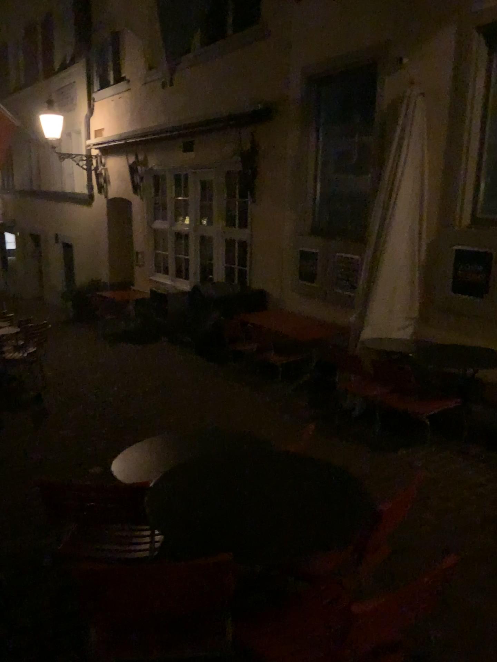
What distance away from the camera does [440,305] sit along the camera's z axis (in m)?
4.89

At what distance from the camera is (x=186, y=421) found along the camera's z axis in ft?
16.4

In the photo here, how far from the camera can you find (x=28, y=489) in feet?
11.8

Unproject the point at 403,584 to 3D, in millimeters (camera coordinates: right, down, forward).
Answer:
(733, 1224, 2594)

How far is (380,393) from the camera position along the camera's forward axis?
13.8ft

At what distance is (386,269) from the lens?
4941 mm

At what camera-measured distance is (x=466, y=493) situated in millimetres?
3467

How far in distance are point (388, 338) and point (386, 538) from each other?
320cm

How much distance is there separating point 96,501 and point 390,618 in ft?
3.78

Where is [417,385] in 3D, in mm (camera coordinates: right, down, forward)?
(1418, 516, 4633)

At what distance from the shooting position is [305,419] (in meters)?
4.91

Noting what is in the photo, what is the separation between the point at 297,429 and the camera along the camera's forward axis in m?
4.68

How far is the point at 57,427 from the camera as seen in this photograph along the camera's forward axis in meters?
4.90

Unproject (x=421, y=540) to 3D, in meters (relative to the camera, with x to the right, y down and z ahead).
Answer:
(0.95, 1.19, 3.02)
